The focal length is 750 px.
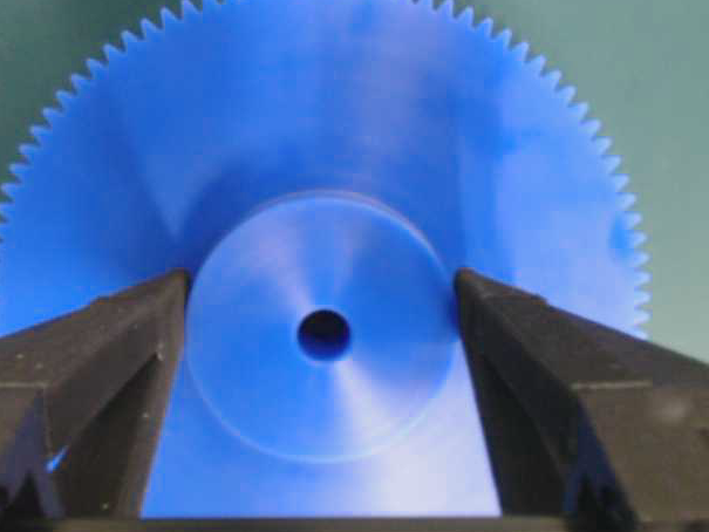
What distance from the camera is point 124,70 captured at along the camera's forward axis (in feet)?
0.52

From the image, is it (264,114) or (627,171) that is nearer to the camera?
(264,114)

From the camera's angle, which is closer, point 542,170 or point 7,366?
point 7,366

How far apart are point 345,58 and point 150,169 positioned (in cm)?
4.8

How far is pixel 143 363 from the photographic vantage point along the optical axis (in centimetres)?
13.9

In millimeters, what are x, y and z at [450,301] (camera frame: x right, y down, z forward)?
(20, 8, 157)

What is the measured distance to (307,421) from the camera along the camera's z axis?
0.526 ft

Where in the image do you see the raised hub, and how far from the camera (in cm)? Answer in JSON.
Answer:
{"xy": [260, 374], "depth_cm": 15.8}

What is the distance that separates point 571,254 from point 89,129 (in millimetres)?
109

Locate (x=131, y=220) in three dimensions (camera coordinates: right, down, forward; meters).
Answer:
(-0.049, -0.010, 0.162)

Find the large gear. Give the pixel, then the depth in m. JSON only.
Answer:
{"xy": [331, 127], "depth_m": 0.161}

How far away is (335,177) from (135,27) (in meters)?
0.06

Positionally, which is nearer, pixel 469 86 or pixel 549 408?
pixel 549 408

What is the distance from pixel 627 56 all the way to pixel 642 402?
124 millimetres

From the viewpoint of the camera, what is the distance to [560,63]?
0.606ft

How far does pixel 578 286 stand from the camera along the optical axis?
0.17m

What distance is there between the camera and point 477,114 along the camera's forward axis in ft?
0.53

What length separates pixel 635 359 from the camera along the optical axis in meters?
0.10

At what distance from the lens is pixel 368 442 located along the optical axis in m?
0.16
